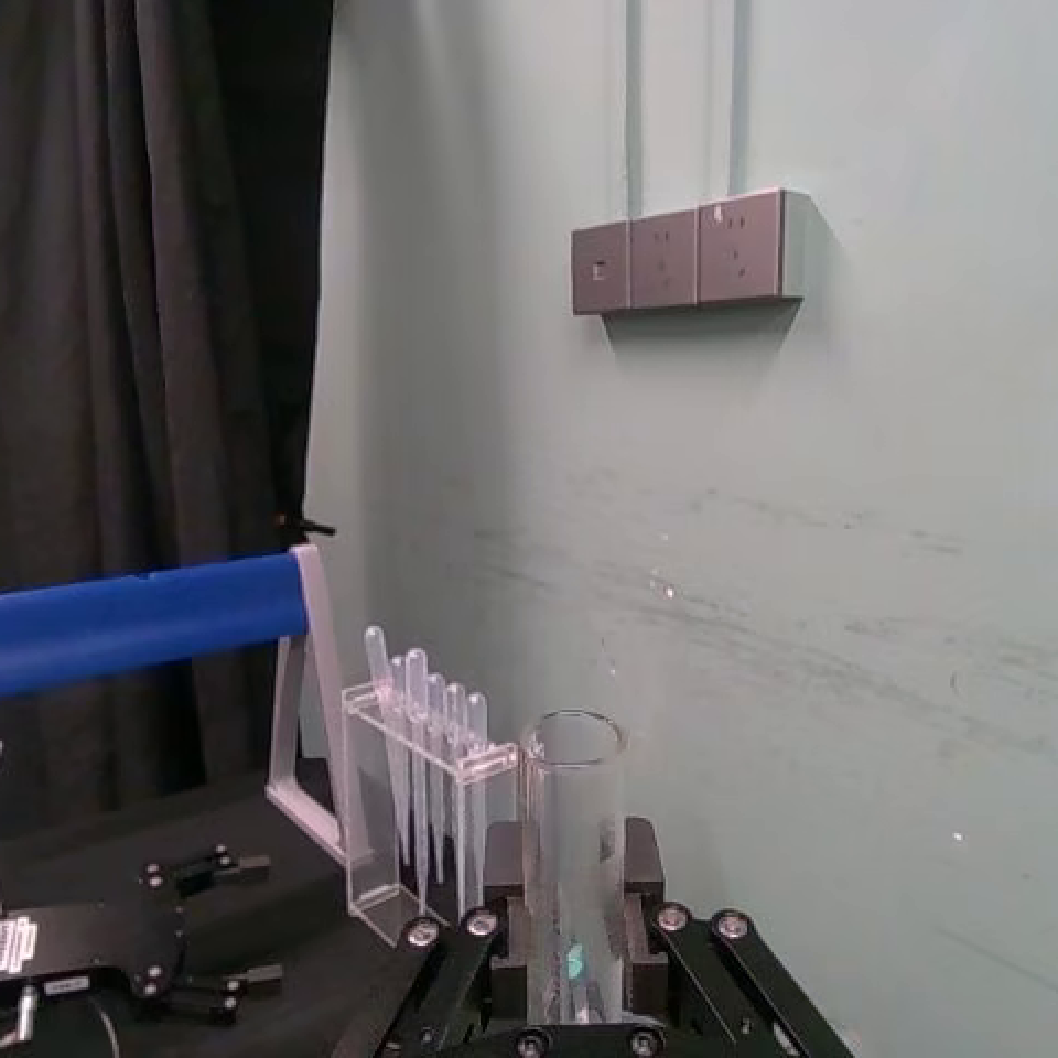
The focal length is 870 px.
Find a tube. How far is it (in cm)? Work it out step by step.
Position in the image: (574, 827)
Opposite edges: (523, 867), (622, 865)
Apparent size = √((622 − 523)² + (867 − 865)²) = 99 px
Real size ≈ 1.7 cm
Depth = focal length × real size ÷ apparent size = 870 × 1.7 ÷ 99 = 14.9 cm
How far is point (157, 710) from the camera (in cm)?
113.9
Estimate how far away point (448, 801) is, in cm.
61.9
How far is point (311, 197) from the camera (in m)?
1.236
